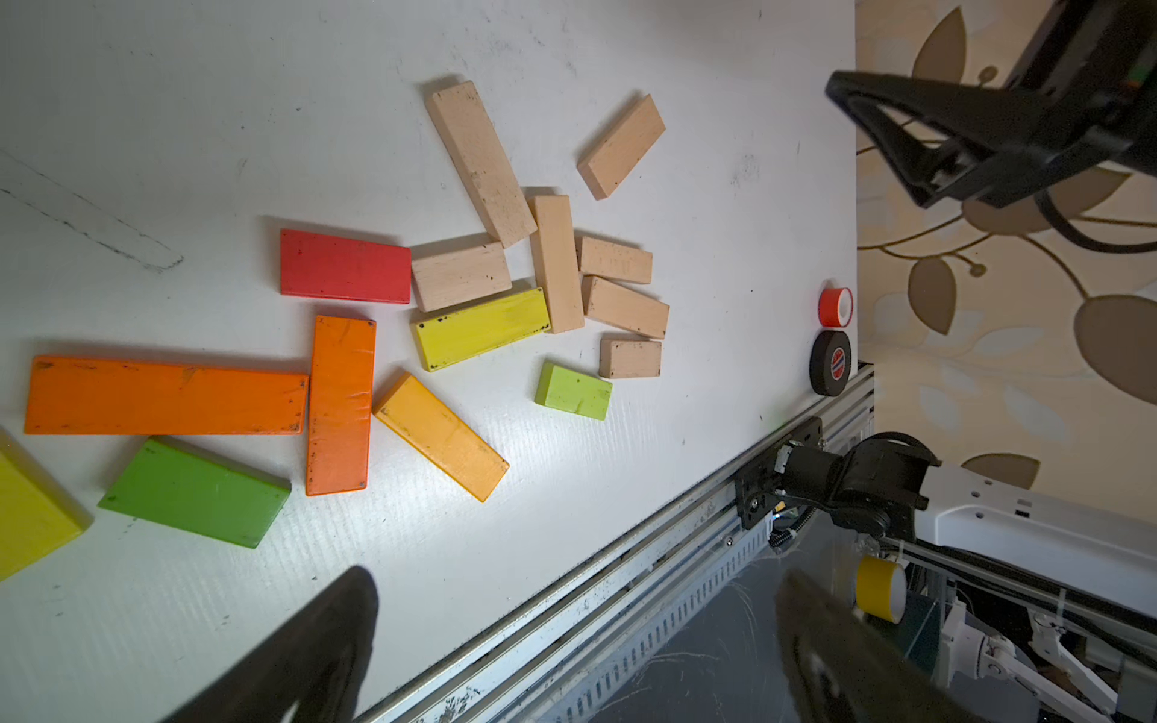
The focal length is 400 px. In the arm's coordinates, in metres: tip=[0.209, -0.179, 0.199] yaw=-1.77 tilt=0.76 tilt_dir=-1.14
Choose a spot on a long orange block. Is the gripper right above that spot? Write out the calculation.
Long orange block: pixel (167, 396)
Spot straight below the gripper: (388, 439)
Gap right in the image ≈ -0.091 m
Gap up in the image ≈ 0.033 m
Image right, in the arm's axes = (cos(yaw), sin(yaw)) = (cos(-1.77), sin(-1.77)) = (-0.198, -0.980)
Image up, in the arm's axes = (-sin(yaw), cos(yaw)) = (0.980, -0.198)
Move = gap right × image right + gap up × image up = -0.091 × (-0.198, -0.980) + 0.033 × (0.980, -0.198) = (0.050, 0.083) m
New position = tip + move = (0.209, -0.179) + (0.050, 0.083) = (0.259, -0.096) m
Length of the move = √(0.050² + 0.083²) = 0.097 m
Lined up (within 0.02 m)? 0.097 ≥ 0.02, so no
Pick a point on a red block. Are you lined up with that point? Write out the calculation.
Red block: pixel (344, 266)
Spot straight below the gripper: (388, 439)
Gap right in the image ≈ -0.023 m
Gap up in the image ≈ 0.091 m
Image right, in the arm's axes = (cos(yaw), sin(yaw)) = (cos(-1.77), sin(-1.77)) = (-0.198, -0.980)
Image up, in the arm's axes = (-sin(yaw), cos(yaw)) = (0.980, -0.198)
Move = gap right × image right + gap up × image up = -0.023 × (-0.198, -0.980) + 0.091 × (0.980, -0.198) = (0.094, 0.005) m
New position = tip + move = (0.209, -0.179) + (0.094, 0.005) = (0.303, -0.174) m
Length of the move = √(0.094² + 0.005²) = 0.094 m
Lined up (within 0.02 m)? 0.094 ≥ 0.02, so no
